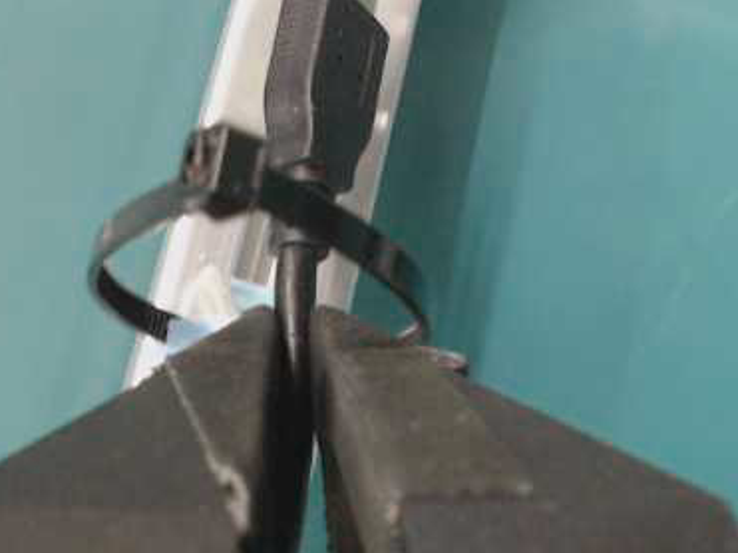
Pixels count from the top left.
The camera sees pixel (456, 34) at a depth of 0.25 m.
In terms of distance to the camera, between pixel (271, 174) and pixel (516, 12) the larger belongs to pixel (516, 12).
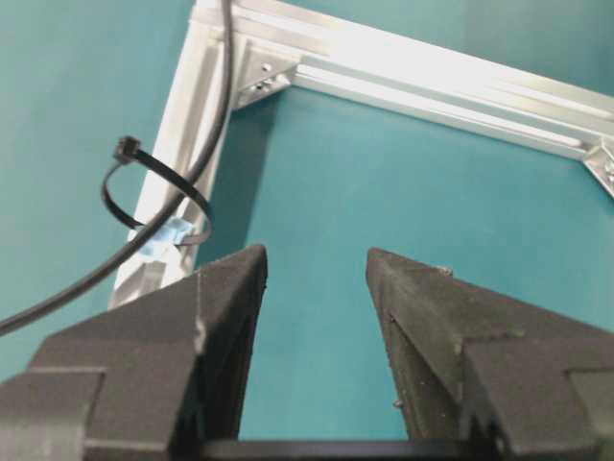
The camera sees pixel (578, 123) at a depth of 0.35 m.
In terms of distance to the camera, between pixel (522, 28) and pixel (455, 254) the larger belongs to pixel (522, 28).
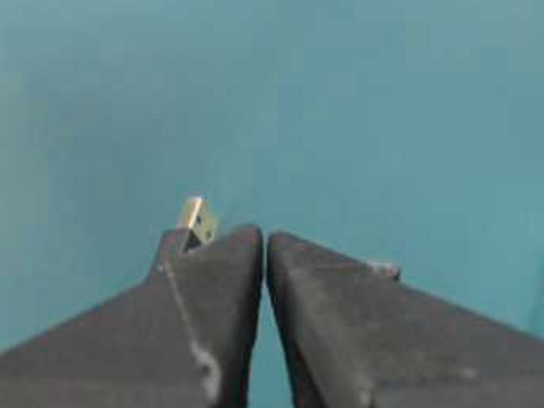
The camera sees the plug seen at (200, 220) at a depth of 0.27 m.
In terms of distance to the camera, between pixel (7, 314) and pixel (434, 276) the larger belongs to pixel (434, 276).
